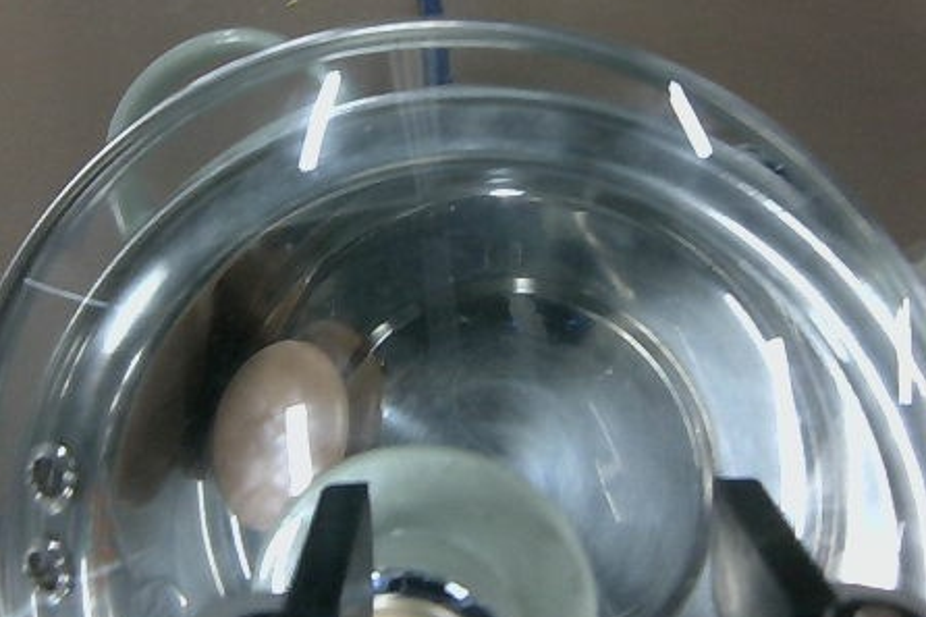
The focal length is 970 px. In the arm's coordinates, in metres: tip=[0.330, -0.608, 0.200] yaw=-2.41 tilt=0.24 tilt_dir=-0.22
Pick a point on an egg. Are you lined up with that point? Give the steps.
Egg: pixel (281, 420)
Spot straight below the gripper: (575, 395)
Offset right in the image ≈ -0.089 m
Offset up in the image ≈ -0.002 m
Image right, in the arm's axes = (cos(yaw), sin(yaw)) = (cos(-2.41), sin(-2.41)) = (-0.744, -0.668)
Image up, in the arm's axes = (-sin(yaw), cos(yaw)) = (0.668, -0.744)
Move = offset right × image right + offset up × image up = -0.089 × (-0.744, -0.668) + (-0.002) × (0.668, -0.744) = (0.065, 0.061) m
Goal = tip + move = (0.330, -0.608) + (0.065, 0.061) = (0.395, -0.547) m
Distance to move = √(0.065² + 0.061²) = 0.089 m
Lined up (within 0.02 m)? 0.089 ≥ 0.02, so no
